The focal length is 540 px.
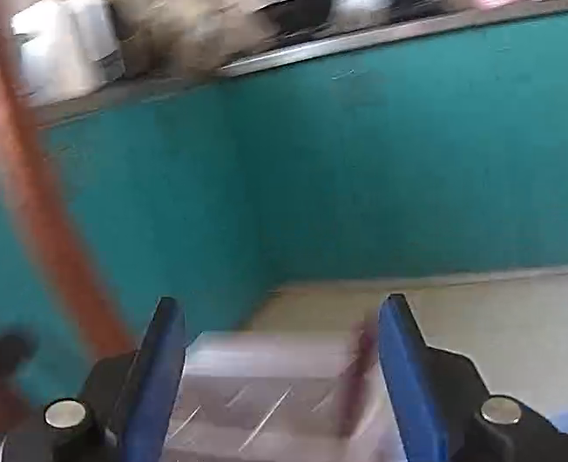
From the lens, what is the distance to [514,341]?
4.257 feet

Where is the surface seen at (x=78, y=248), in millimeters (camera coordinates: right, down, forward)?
(-174, 18, 434)

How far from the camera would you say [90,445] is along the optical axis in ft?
0.254

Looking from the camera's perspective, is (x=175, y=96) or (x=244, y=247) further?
(x=244, y=247)

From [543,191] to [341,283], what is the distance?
29.23 inches

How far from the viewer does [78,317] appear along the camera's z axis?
17.11 inches

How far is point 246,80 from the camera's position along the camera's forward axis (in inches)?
66.25

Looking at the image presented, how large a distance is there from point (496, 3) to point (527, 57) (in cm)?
20.5

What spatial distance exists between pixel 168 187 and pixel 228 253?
0.338 metres

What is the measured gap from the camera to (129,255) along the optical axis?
1229mm

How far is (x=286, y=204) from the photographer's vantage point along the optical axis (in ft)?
5.896

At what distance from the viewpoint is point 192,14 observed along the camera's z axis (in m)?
1.706

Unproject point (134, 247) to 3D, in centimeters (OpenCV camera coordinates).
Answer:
(-35.7, 4.2, 125.3)

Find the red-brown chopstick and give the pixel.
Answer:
[354, 377]

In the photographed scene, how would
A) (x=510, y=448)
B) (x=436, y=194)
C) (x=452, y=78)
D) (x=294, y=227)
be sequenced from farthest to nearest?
(x=294, y=227)
(x=436, y=194)
(x=452, y=78)
(x=510, y=448)

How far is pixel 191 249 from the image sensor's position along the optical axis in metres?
1.466

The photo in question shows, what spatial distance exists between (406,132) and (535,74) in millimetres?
425

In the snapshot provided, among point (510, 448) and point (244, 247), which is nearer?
point (510, 448)
